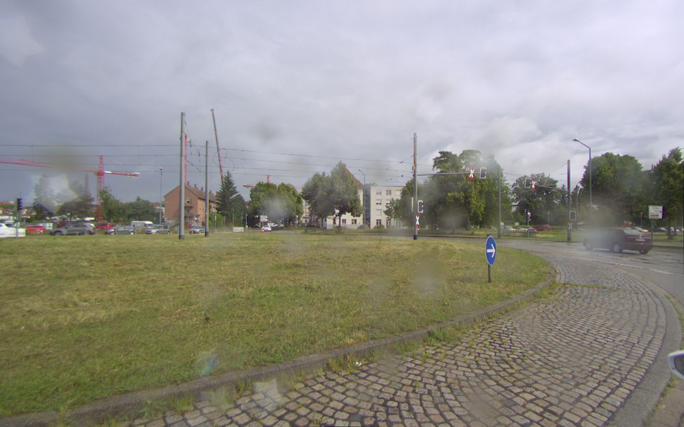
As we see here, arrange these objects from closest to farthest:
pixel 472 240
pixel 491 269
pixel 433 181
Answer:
pixel 491 269 → pixel 472 240 → pixel 433 181

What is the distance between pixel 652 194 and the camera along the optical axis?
4073cm

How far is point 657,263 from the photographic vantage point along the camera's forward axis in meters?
13.2

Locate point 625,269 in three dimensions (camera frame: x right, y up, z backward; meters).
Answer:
(8.75, -1.60, -10.94)

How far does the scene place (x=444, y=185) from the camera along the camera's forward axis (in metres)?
50.9

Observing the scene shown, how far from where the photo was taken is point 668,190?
37.6 m

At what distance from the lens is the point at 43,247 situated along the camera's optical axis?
12.3 m

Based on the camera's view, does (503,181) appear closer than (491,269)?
No

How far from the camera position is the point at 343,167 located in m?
61.5

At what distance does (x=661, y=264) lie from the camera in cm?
1277

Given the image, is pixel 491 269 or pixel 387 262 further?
pixel 387 262

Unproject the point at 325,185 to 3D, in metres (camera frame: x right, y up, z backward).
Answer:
(-3.19, 4.92, -59.37)

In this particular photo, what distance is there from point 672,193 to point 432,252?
42297mm

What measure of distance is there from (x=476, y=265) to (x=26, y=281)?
32.4ft

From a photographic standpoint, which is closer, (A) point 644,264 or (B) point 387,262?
(B) point 387,262

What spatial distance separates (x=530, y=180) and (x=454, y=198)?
47.2 ft

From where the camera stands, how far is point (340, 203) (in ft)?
205

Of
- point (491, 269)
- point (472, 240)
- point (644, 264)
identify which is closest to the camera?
point (491, 269)

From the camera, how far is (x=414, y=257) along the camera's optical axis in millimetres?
11075

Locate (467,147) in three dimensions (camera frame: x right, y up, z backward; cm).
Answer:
(1998, 1069, -5721)

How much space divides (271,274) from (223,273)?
43.6 inches

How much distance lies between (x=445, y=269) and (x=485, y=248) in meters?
1.52

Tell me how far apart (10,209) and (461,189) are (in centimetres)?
5019
